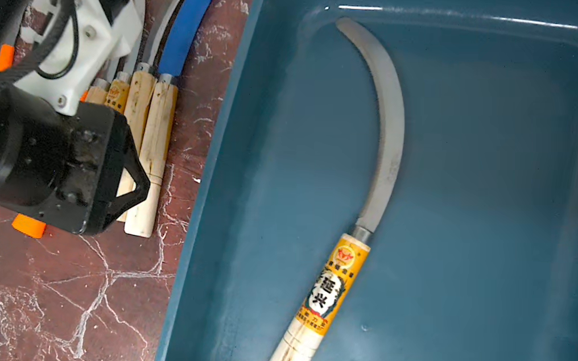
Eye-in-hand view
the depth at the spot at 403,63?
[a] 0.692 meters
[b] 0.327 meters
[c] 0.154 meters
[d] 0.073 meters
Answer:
b
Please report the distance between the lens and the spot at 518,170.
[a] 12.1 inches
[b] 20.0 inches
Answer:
a
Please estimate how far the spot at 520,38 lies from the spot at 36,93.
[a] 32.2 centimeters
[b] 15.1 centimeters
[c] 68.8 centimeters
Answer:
a
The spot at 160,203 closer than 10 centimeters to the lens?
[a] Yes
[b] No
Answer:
b
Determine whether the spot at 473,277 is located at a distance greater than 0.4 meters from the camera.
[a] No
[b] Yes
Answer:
a
